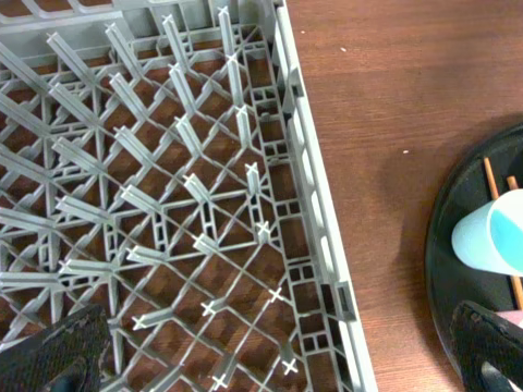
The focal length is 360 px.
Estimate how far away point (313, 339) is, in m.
0.341
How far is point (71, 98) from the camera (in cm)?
34.2
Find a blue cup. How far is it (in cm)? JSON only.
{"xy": [513, 240], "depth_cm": 34.1}
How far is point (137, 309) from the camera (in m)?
0.349
